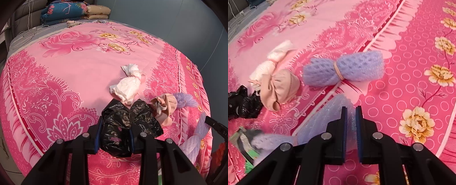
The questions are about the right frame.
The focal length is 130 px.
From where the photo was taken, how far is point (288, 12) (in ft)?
1.50

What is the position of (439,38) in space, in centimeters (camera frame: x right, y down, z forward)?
(20.0, -10.6, 19.7)

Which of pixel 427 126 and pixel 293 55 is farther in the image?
pixel 293 55

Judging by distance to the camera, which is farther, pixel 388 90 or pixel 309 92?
pixel 309 92

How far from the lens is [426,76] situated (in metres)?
0.17

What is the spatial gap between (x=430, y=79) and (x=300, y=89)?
218 millimetres

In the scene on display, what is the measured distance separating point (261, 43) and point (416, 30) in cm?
47.1

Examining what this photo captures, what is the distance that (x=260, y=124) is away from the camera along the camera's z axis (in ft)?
0.67

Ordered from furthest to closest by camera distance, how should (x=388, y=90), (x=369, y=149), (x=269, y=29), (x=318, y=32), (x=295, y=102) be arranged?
(x=269, y=29) → (x=318, y=32) → (x=295, y=102) → (x=388, y=90) → (x=369, y=149)

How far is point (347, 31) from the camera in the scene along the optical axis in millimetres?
276

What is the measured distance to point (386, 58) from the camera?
21.2 centimetres

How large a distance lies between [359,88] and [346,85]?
0.02 meters

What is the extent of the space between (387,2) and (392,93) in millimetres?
285

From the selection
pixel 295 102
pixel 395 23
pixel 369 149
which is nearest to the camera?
pixel 369 149

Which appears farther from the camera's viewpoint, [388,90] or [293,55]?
[293,55]

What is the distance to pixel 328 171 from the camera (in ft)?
0.47

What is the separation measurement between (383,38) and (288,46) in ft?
0.72

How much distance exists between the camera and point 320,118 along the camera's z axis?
0.465 ft

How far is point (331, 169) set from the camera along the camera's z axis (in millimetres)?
145

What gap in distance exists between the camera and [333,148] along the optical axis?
0.07 meters

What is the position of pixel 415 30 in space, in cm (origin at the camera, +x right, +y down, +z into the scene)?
(15.4, -12.8, 22.5)

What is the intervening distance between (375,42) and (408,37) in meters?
0.07

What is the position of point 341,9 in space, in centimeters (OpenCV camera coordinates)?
(-0.6, -24.9, 34.1)
